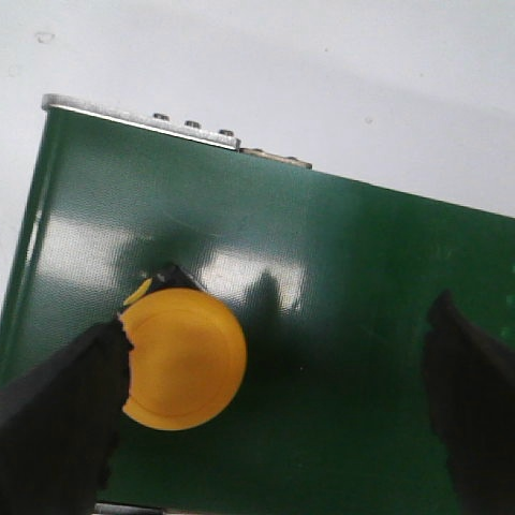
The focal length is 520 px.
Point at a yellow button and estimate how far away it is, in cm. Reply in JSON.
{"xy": [187, 356], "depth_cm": 16.5}
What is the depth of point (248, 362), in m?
0.22
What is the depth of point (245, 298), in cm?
22.3
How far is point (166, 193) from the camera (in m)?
0.22
